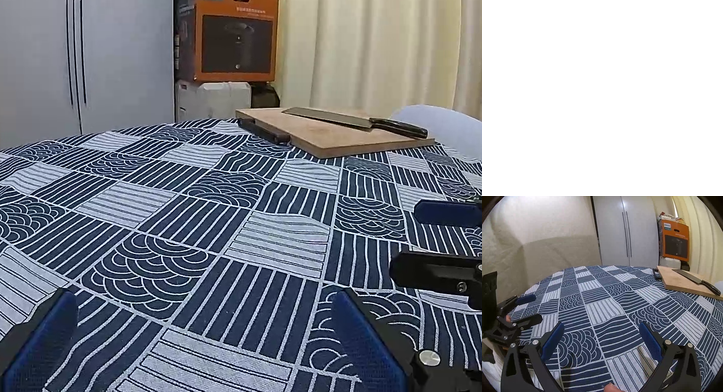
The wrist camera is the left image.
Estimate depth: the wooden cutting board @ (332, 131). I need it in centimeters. Estimated at 51.5 cm.
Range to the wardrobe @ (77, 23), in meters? Depth: 1.140 m.
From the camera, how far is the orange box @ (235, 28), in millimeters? That's 1292 mm.
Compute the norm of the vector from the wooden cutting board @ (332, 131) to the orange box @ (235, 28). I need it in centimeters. About 102.8 cm.
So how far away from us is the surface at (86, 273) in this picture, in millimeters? I'd say 192 mm.
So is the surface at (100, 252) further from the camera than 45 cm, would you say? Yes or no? no
